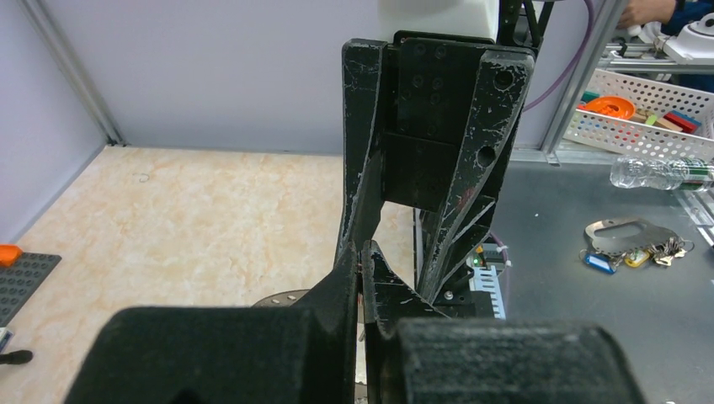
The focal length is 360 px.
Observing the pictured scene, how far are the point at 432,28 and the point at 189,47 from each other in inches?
27.42

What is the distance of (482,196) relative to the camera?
19.0 cm

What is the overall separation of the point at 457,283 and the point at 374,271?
1.592 feet

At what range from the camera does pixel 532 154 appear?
794 mm

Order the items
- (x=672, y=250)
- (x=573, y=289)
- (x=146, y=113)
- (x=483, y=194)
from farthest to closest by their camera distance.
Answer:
(x=146, y=113), (x=672, y=250), (x=573, y=289), (x=483, y=194)

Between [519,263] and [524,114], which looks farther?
[524,114]

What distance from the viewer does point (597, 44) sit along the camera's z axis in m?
0.63

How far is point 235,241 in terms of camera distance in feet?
2.09

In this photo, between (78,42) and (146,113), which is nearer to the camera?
(78,42)

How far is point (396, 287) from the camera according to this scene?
0.09 meters

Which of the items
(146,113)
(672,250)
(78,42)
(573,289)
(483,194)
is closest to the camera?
(483,194)

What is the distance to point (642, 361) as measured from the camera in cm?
48.7

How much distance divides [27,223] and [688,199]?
1.26 metres

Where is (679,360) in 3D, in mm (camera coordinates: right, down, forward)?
(429, 215, 488)

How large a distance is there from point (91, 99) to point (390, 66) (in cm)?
88.6

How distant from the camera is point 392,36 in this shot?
0.18 metres

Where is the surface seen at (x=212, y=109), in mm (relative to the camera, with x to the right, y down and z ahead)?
(-338, -207, 814)

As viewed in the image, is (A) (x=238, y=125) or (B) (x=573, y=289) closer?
(B) (x=573, y=289)

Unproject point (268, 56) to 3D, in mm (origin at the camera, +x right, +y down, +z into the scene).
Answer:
(-187, -287, 716)

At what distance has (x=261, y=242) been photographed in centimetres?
63.6

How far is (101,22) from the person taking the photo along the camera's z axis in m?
0.69

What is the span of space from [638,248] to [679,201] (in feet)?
0.63

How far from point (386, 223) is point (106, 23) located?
659mm
